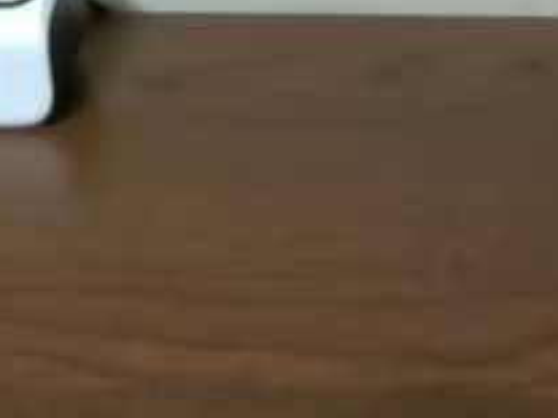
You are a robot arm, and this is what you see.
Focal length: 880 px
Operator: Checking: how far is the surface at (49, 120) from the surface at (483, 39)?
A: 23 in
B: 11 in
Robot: B: 11 in
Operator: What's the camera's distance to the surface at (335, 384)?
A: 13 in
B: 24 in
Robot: A: 13 in
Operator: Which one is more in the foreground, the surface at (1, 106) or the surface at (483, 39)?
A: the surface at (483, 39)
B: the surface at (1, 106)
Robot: B: the surface at (1, 106)
